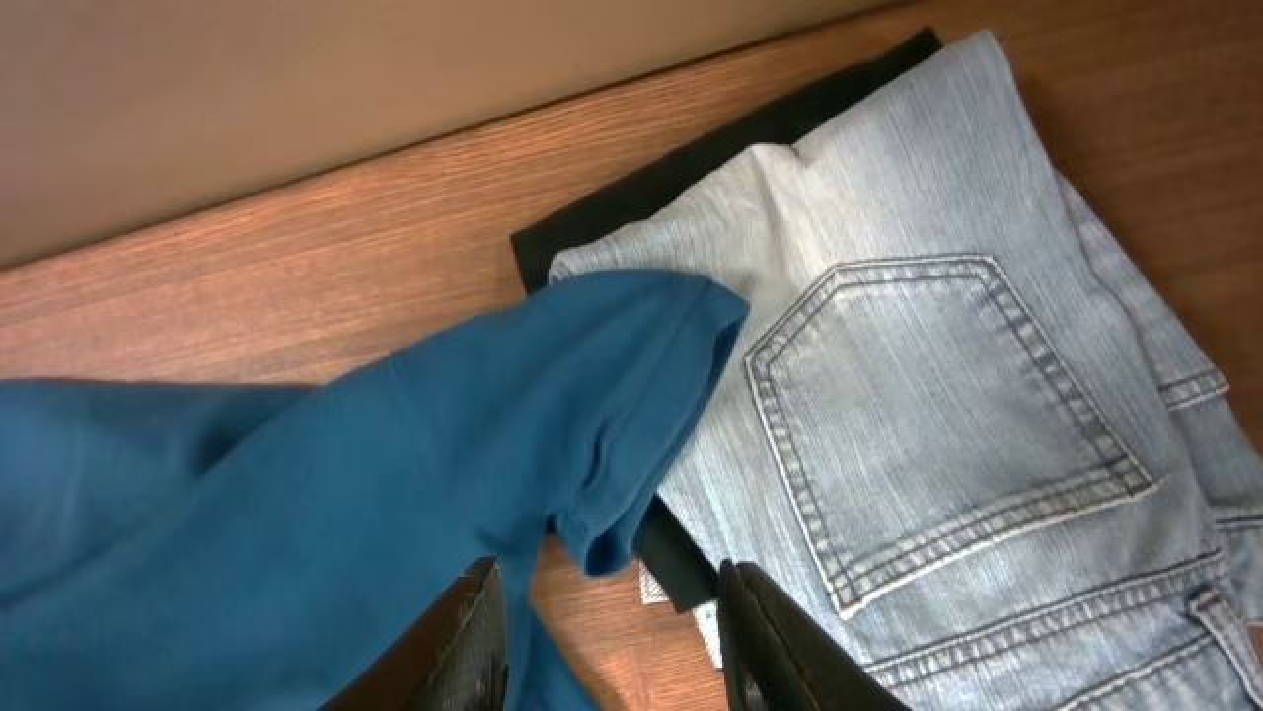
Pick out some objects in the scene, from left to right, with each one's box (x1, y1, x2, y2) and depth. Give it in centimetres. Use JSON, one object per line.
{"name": "blue cloth", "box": [0, 271, 746, 709], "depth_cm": 29.7}
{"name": "gray denim jeans", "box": [553, 34, 1263, 709], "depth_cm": 26.6}

